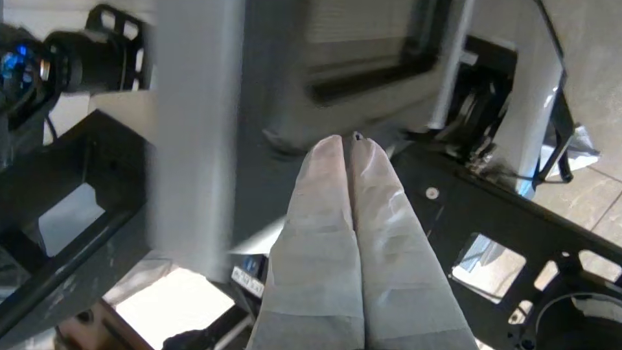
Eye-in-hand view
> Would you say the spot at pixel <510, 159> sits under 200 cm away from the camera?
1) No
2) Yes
2) Yes
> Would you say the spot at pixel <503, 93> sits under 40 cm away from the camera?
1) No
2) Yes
1) No
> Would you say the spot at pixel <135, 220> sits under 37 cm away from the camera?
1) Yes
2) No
1) Yes
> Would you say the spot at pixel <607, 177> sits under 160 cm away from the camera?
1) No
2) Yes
2) Yes
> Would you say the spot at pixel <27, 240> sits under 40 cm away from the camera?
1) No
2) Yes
2) Yes
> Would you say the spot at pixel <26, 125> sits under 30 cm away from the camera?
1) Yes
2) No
2) No
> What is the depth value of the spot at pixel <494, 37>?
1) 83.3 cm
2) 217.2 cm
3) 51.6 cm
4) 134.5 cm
1) 83.3 cm
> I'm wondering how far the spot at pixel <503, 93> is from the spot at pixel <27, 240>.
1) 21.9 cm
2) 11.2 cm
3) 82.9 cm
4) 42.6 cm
3) 82.9 cm
